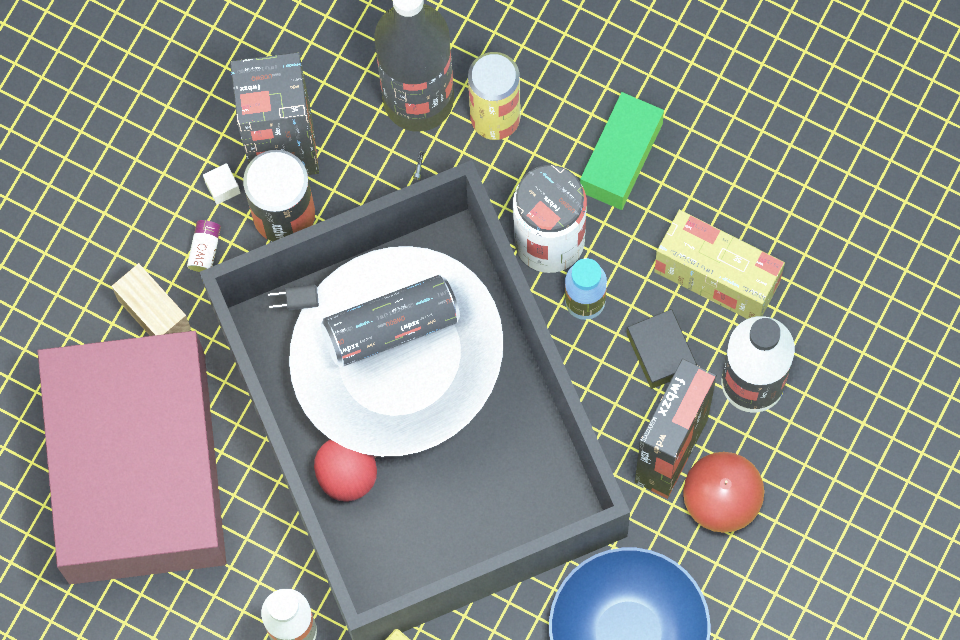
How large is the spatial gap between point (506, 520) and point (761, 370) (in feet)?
1.039

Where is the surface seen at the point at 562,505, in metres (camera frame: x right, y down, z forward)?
(0.085, 0.190, 3.422)

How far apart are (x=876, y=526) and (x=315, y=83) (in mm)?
756

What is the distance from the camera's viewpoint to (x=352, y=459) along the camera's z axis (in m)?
3.372

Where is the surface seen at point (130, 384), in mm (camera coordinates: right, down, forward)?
(-353, 65, 3370)

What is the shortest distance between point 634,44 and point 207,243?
1.653 ft

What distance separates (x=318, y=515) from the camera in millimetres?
3424

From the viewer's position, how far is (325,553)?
329.4cm

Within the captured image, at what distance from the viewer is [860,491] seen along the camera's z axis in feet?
11.232

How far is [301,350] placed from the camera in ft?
11.237

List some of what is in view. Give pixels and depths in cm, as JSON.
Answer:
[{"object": "bottle", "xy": [757, 364], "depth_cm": 330.2}]

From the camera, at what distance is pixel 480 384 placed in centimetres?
337.1

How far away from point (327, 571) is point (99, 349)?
0.334 meters

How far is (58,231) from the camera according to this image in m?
3.513

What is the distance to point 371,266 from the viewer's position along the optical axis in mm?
3438
